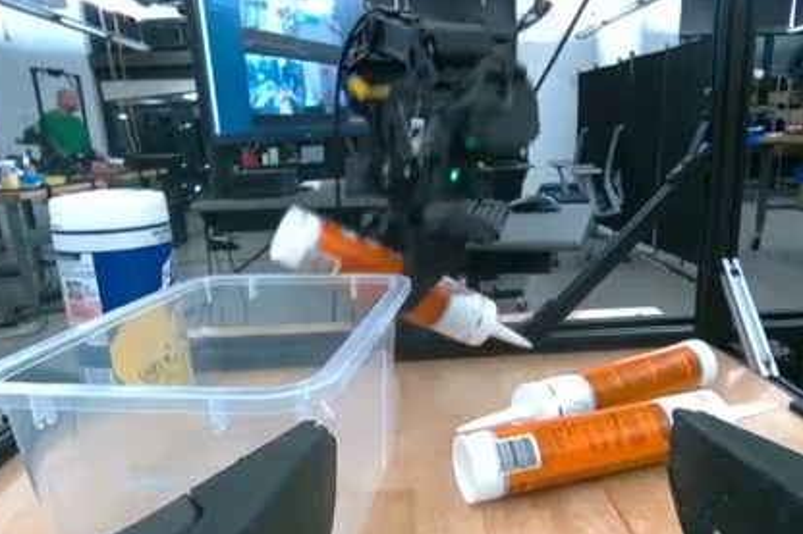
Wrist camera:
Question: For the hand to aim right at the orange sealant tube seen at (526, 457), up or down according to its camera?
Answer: down

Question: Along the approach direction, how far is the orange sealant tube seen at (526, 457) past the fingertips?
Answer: 28.2 centimetres

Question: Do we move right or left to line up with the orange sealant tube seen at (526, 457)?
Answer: right

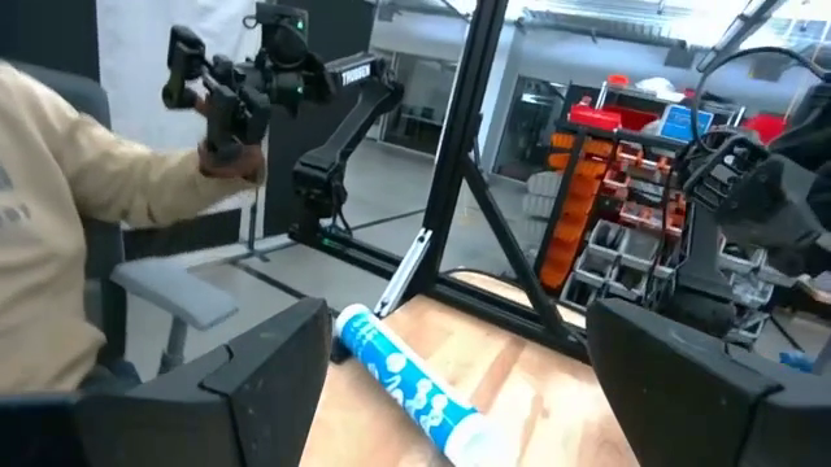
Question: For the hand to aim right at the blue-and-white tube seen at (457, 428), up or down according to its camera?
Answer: down

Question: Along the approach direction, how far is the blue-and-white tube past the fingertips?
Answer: 18.3 centimetres

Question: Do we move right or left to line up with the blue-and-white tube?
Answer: right

